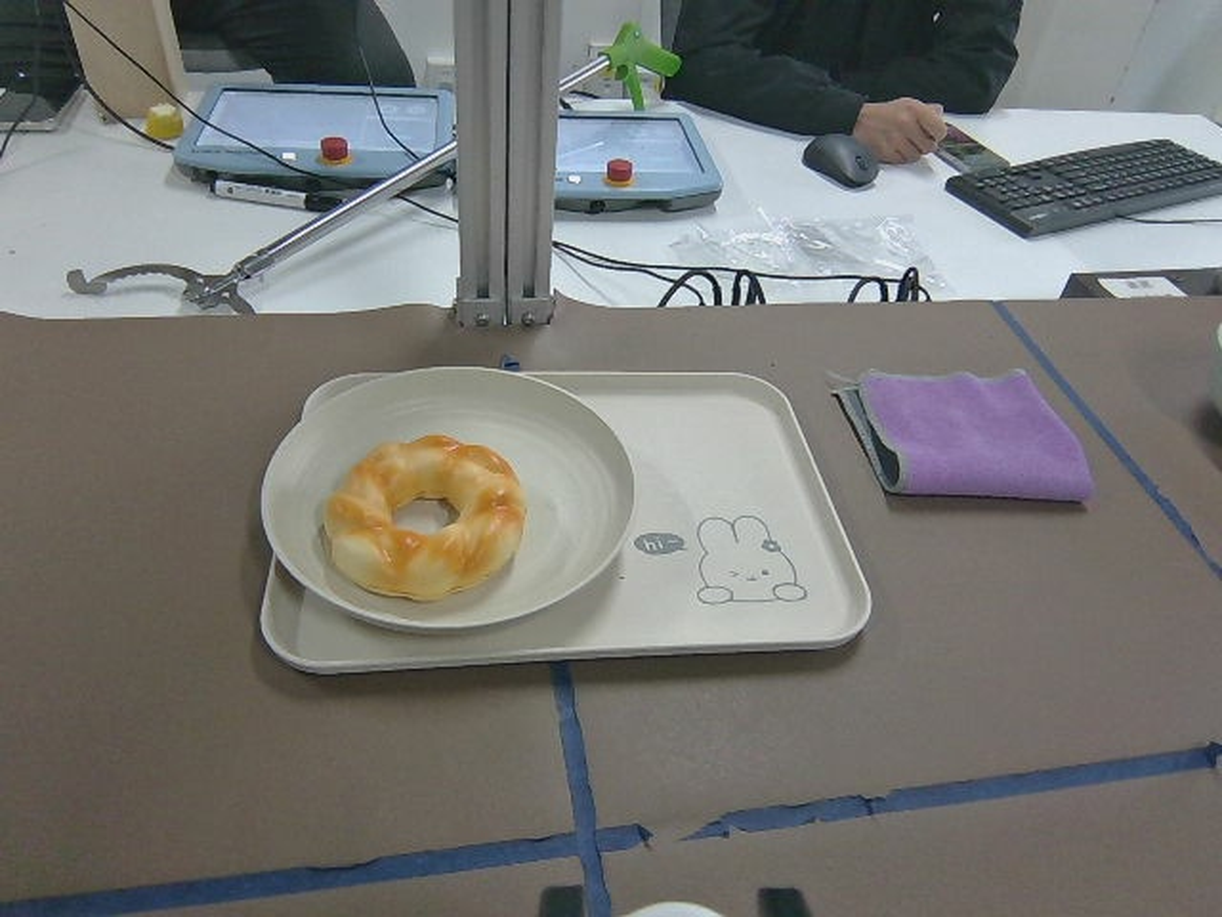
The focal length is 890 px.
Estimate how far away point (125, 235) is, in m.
0.887
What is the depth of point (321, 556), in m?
0.449
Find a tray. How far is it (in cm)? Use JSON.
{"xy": [736, 562], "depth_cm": 48.9}
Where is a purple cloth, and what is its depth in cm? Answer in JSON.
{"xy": [965, 434], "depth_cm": 57.1}
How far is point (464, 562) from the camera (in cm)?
43.6
